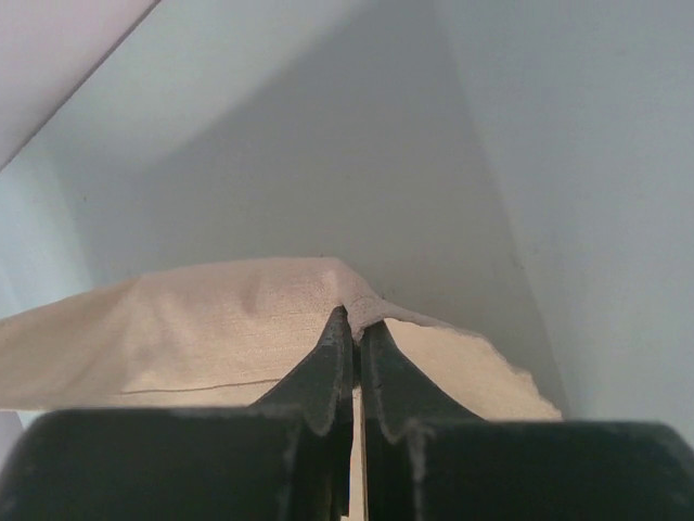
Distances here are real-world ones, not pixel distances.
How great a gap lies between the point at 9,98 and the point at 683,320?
21.01 inches

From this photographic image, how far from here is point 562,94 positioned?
0.702 feet

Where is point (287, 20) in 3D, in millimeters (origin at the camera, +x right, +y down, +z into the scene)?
(-36, -148, 288)

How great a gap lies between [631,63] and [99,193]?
45.9 cm

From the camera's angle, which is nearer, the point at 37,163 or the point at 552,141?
the point at 552,141

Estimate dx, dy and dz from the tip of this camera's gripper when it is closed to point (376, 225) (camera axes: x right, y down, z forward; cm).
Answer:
(1.5, -3.9, 14.3)

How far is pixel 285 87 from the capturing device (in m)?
0.303

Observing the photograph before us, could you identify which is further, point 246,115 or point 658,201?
point 246,115

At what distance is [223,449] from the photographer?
32 mm

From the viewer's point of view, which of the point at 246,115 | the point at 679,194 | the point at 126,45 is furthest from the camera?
the point at 126,45

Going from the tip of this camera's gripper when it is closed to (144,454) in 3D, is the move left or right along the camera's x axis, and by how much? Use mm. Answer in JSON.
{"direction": "left", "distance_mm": 17}

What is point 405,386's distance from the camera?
0.083 meters

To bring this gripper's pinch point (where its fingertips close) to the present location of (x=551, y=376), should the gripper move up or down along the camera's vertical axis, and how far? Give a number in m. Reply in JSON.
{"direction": "down", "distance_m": 0.047}

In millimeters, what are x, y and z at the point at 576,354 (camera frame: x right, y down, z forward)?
(122, 50, 243)

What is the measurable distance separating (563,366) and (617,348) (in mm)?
30

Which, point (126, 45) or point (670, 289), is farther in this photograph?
point (126, 45)

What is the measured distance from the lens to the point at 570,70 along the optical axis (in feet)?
0.686

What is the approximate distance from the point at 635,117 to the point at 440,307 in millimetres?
142

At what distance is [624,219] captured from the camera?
0.699 ft

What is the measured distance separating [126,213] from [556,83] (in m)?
0.390

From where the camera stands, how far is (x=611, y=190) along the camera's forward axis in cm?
21.3

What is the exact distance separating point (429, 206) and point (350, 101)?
0.079 meters

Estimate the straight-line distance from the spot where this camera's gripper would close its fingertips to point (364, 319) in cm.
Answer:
2.4

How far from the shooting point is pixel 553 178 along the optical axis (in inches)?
8.90

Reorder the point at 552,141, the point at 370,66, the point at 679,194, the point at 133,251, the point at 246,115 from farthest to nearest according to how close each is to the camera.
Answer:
the point at 133,251 > the point at 246,115 > the point at 370,66 > the point at 552,141 > the point at 679,194

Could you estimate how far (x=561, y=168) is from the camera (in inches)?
8.76

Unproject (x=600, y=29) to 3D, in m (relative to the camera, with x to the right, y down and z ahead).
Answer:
(0.111, -0.101, 0.198)
